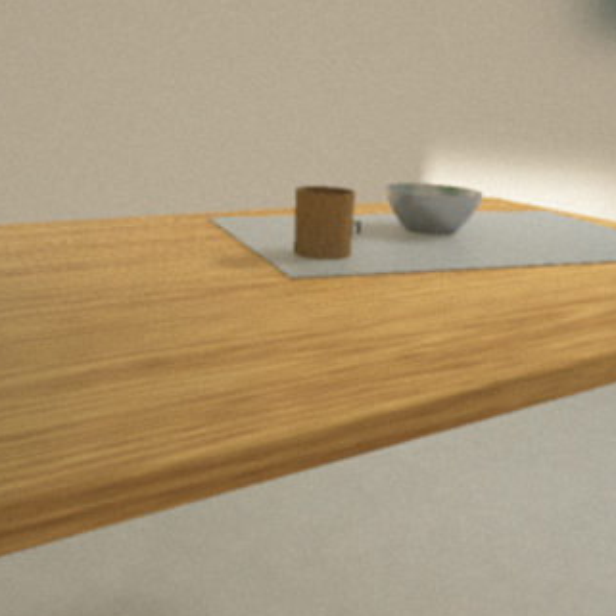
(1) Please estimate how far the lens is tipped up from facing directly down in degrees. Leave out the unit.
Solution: 74
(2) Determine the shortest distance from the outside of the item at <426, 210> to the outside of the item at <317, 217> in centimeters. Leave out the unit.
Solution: 13.2
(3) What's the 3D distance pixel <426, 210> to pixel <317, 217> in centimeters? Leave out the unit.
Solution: 20.4
